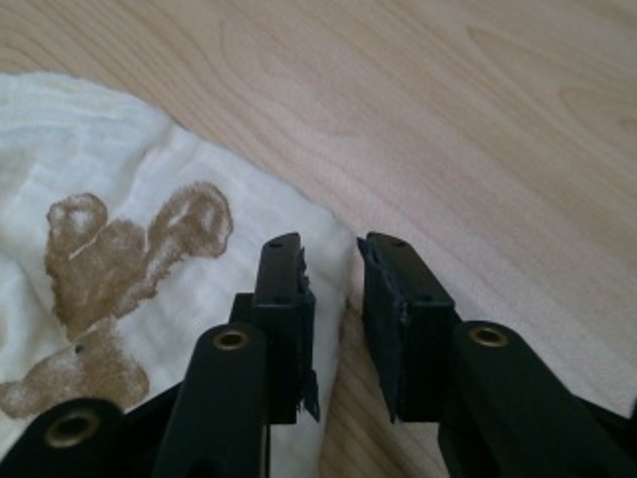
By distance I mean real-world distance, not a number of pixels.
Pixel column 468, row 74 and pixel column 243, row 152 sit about eight centimetres from each other.
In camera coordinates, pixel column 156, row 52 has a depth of sixteen centimetres.
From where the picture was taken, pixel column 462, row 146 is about fourteen centimetres away.
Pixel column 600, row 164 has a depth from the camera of thirteen centimetres.
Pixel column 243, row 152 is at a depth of fourteen centimetres.
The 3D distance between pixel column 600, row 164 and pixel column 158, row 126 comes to fourteen centimetres.
